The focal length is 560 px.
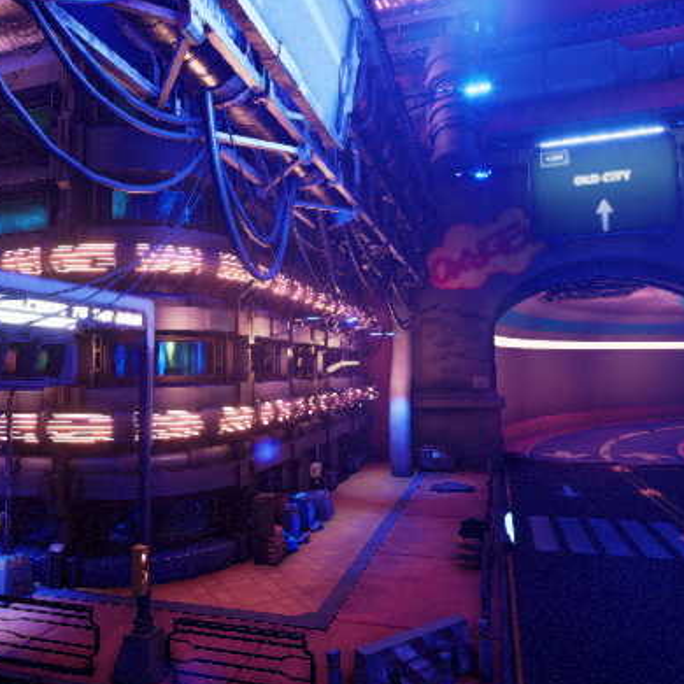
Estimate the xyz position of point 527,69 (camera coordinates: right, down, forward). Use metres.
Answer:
(11.57, -17.27, 35.40)

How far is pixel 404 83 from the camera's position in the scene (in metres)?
37.9

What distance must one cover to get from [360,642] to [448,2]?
4853 centimetres

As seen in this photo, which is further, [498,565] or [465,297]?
[465,297]

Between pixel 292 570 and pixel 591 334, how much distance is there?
52230 millimetres

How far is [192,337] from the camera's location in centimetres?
1688

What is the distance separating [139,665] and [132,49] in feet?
37.6

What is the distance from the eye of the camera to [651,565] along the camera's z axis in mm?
17494

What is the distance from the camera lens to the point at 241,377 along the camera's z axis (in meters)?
18.0

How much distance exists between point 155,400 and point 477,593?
999cm

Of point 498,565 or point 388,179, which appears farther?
point 388,179

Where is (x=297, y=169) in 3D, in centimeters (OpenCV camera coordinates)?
(-118, -443, 1409)

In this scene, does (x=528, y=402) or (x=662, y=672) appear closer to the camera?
(x=662, y=672)

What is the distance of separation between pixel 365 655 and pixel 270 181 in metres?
10.4

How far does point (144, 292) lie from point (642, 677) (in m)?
14.7

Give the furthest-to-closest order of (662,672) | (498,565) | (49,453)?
(498,565)
(49,453)
(662,672)

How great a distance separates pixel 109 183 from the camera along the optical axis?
829cm

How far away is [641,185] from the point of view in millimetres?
31611

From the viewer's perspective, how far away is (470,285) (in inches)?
1350

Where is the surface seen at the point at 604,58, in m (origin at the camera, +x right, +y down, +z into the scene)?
(15.81, -17.26, 34.31)

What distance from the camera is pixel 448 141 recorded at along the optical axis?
102 feet

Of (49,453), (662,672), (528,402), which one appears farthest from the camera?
(528,402)

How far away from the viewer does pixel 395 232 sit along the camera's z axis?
2417 cm
